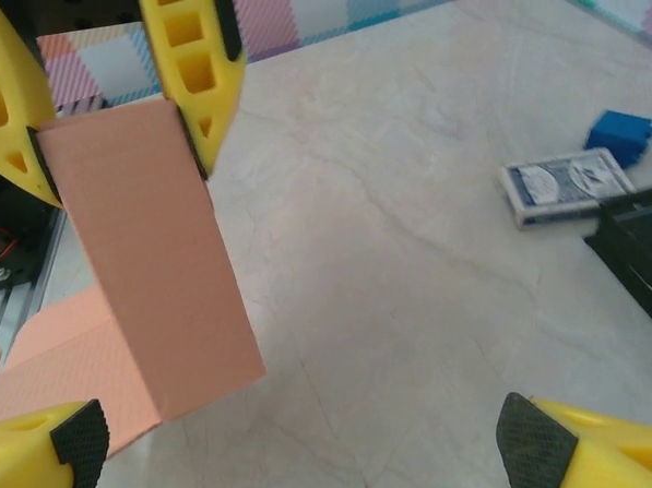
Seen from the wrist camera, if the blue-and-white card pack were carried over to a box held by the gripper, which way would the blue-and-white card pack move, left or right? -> Left.
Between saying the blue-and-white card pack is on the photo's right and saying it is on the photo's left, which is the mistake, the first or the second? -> The second.
